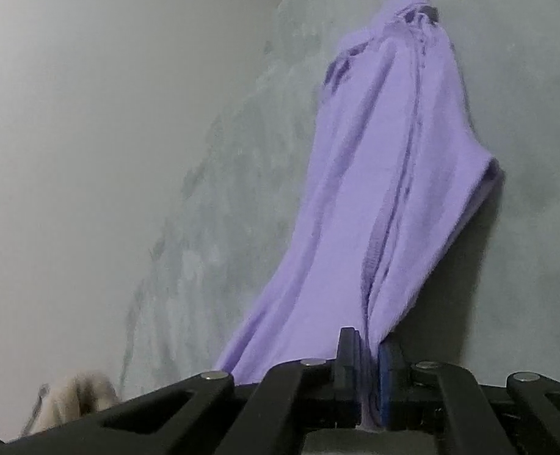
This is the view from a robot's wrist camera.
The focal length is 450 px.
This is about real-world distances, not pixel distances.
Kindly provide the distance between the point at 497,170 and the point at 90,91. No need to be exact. The point at 497,170 and the point at 90,91 sit about 5 ft from each other.
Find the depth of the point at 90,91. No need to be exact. The point at 90,91 is at a depth of 5 ft.
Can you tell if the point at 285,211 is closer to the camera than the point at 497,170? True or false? False
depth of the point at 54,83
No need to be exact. The range from the camera to the point at 54,83 is 4 ft.
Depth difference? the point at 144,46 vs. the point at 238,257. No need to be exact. Depth-wise, the point at 144,46 exceeds the point at 238,257 by 4 ft.
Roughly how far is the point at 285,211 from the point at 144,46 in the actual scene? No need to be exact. A string stretched from the point at 285,211 to the point at 144,46 would measure 5 ft.
